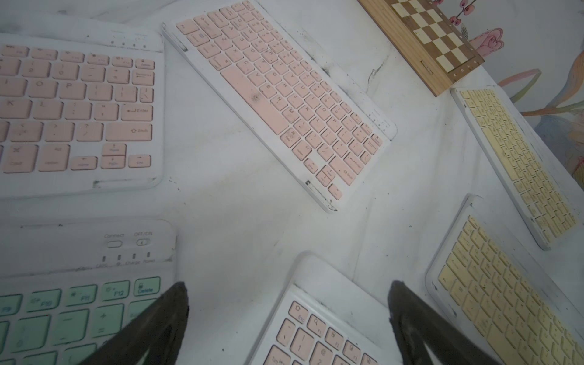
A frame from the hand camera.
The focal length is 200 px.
Robot, how far forward along the approach axis is the wooden chessboard at 439,53 from your fingertips in mm? A rough figure will do. 282 mm ahead.
In this wrist-cam shot, is the wooden chessboard at 439,53 right of the fingers? yes
How much up or down, in tool terms, separates the jaws' aim from the wooden chessboard at 439,53 in mm? A rough figure will do. I'd say 105 mm up.
